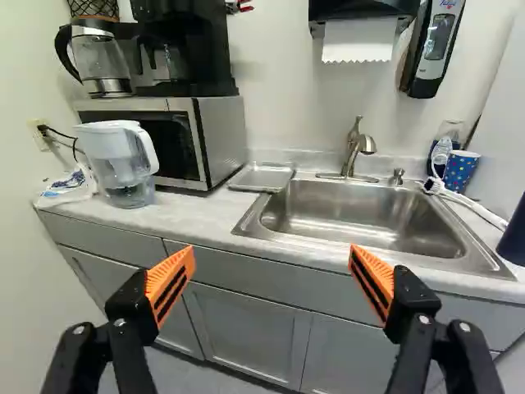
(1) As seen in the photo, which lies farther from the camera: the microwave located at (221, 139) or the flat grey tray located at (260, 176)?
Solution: the flat grey tray
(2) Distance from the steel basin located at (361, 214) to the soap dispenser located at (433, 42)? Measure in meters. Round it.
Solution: Looks like 0.61 m.
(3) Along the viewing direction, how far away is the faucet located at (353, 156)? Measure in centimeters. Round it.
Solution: Roughly 76 cm.
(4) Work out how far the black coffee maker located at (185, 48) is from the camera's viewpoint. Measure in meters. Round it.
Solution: Maybe 0.64 m.
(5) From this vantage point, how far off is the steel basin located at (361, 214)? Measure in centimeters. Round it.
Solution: It's roughly 83 cm from the lens.
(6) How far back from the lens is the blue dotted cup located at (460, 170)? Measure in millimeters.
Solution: Depth: 651 mm.
